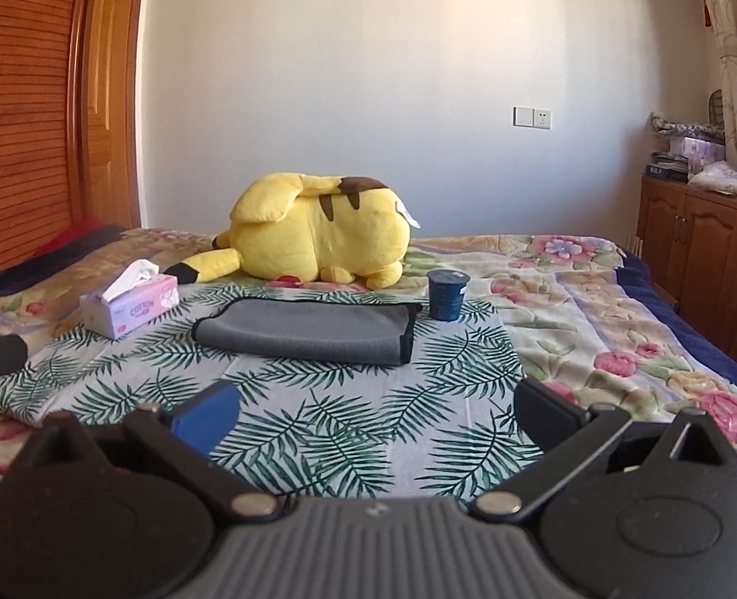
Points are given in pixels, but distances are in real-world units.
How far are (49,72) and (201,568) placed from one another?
47.89 inches

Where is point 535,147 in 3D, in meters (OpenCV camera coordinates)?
(0.734, -0.664, 1.641)

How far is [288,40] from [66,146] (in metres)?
1.156

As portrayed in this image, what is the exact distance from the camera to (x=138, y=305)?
1.882 feet

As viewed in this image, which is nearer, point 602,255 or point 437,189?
point 602,255

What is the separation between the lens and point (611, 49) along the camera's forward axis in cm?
140.5

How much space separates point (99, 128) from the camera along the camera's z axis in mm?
1515

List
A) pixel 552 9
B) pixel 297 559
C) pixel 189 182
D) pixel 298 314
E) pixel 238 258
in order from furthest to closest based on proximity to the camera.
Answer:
pixel 189 182
pixel 552 9
pixel 238 258
pixel 298 314
pixel 297 559

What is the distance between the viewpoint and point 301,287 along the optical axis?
807 mm

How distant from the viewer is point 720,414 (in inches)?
15.03

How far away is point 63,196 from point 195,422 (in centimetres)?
115.0

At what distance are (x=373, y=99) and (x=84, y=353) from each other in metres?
1.564

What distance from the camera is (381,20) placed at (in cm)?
152.2

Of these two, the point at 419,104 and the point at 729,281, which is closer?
the point at 729,281

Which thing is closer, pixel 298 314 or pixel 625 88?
pixel 298 314

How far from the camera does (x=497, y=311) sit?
67.6 cm

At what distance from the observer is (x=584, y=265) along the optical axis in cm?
93.9

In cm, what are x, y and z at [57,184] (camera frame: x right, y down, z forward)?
(-82.9, -29.5, 84.9)

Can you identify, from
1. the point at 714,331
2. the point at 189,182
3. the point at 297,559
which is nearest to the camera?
the point at 297,559

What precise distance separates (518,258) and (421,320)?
48.6 centimetres

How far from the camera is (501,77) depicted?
1552mm

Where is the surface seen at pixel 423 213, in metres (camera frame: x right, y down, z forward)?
(0.247, -0.384, 1.823)

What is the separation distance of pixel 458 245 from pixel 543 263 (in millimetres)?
226
